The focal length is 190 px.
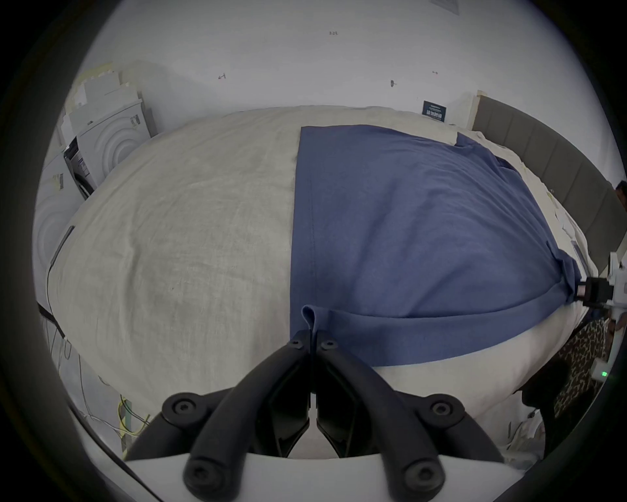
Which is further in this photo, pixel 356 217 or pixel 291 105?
pixel 291 105

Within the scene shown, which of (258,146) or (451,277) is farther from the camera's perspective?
(258,146)

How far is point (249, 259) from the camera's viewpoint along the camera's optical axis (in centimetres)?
15.6

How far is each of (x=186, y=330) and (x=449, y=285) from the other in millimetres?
225

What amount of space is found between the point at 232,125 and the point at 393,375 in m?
0.730

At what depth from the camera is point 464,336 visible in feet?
0.345

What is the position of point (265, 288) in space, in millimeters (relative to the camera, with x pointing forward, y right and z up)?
(139, -38, -29)

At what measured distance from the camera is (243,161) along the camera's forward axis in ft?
0.916

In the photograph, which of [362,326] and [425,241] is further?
[425,241]

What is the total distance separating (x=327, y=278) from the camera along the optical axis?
143 mm

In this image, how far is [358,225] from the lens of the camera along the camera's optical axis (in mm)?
179

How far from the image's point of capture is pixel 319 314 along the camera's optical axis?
11.8cm

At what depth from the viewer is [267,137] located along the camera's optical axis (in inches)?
14.01

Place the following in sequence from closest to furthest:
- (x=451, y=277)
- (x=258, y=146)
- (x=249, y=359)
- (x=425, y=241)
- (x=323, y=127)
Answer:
1. (x=249, y=359)
2. (x=451, y=277)
3. (x=425, y=241)
4. (x=258, y=146)
5. (x=323, y=127)

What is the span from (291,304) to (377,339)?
2.61 inches

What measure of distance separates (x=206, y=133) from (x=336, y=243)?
0.628 meters

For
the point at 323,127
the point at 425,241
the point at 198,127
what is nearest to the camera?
the point at 425,241

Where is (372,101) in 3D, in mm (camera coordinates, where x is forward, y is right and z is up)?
(811, 342, 875)

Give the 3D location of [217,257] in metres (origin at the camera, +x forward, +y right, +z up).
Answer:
(0.157, -0.090, -0.006)

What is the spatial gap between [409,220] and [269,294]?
16.4cm

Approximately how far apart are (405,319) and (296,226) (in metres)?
0.126

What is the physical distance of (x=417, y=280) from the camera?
141mm

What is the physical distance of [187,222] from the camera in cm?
18.8
